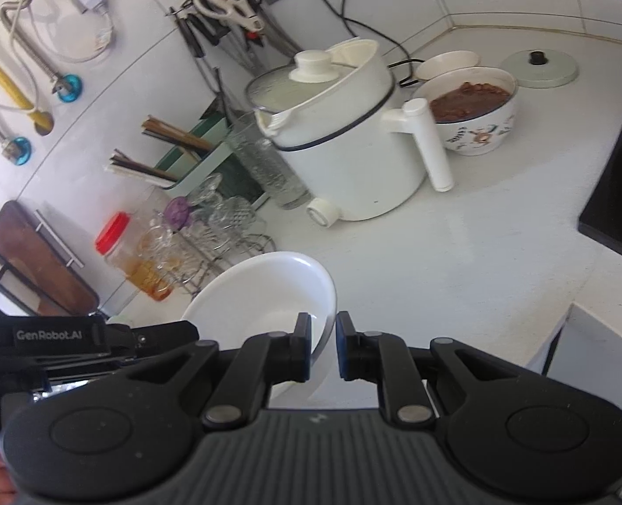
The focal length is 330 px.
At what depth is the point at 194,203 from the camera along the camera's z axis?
1.375 feet

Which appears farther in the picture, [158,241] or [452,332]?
[158,241]

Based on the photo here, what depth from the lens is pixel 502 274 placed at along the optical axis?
0.860 feet

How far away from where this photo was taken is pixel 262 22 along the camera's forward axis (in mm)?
420

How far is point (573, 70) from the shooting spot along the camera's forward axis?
1.092 ft

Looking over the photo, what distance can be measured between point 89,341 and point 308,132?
0.27 meters

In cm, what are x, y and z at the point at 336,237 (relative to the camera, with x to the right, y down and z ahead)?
(3.3, -2.0, 41.7)

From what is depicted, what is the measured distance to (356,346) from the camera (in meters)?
0.10

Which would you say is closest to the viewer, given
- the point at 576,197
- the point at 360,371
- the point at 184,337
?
the point at 360,371

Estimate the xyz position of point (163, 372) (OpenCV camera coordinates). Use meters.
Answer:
(-0.039, 0.032, 0.076)

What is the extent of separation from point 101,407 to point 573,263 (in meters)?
0.33

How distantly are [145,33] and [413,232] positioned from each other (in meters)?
0.56

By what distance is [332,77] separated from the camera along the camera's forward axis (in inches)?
12.66

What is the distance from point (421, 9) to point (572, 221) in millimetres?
700

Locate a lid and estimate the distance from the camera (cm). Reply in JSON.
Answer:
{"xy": [538, 65], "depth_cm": 37.7}

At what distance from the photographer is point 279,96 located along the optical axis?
0.32 metres

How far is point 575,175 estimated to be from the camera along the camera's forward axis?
0.27m

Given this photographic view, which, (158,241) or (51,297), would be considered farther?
(51,297)
